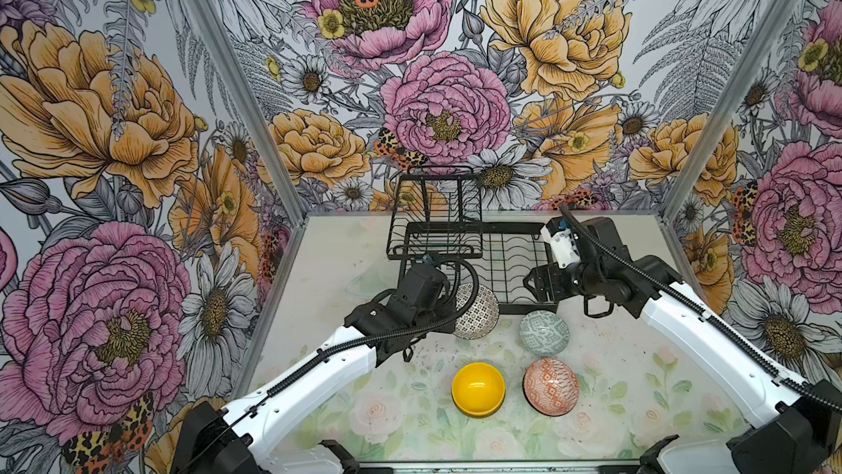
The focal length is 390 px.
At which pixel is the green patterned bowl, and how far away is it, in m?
(544, 333), 0.958 m
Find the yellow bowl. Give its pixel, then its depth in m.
(479, 388), 0.842 m
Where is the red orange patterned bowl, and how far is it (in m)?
(550, 386), 0.864 m
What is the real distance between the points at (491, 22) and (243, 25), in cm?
54.4
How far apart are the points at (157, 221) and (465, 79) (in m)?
0.708
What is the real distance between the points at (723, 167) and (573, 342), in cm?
61.0
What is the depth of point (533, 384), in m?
0.858
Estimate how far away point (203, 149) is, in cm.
83.3
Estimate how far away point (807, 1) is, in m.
0.766
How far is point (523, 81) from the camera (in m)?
0.955
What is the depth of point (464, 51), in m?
0.900
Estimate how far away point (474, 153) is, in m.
1.109
